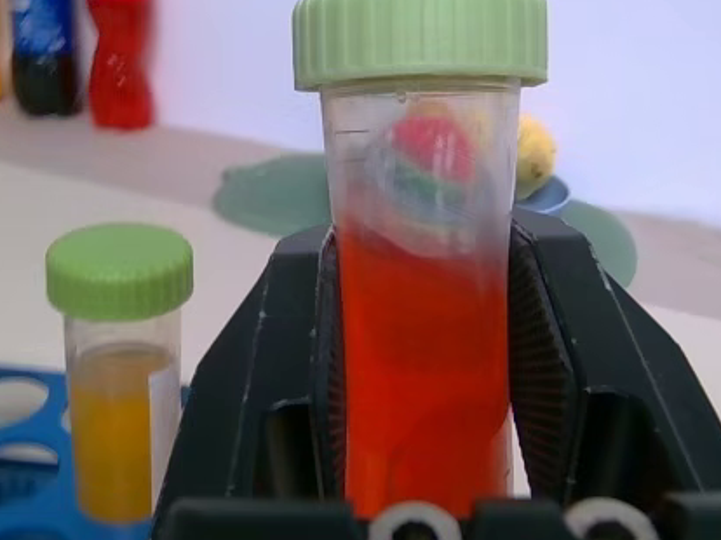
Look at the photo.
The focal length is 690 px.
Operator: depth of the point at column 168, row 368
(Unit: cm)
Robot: about 17.0 cm
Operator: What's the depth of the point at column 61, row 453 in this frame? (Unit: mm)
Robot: about 203 mm
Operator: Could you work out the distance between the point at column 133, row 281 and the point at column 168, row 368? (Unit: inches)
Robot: about 1.0 in
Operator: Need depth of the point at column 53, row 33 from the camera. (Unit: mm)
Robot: about 653 mm
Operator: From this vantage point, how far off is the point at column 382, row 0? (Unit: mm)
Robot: about 73 mm
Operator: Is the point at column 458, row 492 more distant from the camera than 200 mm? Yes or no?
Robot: no
